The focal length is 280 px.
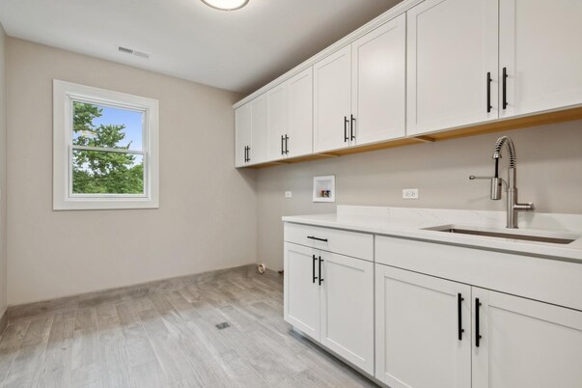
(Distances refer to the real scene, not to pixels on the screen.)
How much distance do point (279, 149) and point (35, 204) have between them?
8.17ft

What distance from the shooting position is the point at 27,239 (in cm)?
261

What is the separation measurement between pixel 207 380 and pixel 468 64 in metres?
2.45

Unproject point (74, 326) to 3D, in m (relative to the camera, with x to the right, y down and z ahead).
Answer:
(-1.94, 1.19, 2.41)

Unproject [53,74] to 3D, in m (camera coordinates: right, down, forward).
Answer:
(-2.39, -1.20, 2.75)

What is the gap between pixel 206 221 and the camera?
3.73m

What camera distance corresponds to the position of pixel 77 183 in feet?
9.63

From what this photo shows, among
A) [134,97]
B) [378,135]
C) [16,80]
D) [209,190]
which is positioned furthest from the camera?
[209,190]

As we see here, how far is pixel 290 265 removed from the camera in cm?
229

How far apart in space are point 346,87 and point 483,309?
5.85ft

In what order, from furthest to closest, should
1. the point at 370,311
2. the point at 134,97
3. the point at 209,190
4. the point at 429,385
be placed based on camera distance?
the point at 209,190 > the point at 134,97 > the point at 370,311 > the point at 429,385

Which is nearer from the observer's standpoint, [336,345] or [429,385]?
[429,385]

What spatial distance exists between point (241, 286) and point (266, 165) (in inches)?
63.9

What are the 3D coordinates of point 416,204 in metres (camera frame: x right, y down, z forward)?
(0.98, 0.08, 2.19)

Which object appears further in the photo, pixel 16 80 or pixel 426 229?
pixel 16 80

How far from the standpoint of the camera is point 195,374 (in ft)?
5.79

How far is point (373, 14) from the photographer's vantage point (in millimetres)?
2332

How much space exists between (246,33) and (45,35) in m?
1.87

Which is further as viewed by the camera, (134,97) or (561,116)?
(134,97)

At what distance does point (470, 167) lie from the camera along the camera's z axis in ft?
6.18

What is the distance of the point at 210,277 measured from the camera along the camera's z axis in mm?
3689

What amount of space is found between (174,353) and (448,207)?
7.41 feet

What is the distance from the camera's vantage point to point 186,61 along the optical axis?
306 centimetres
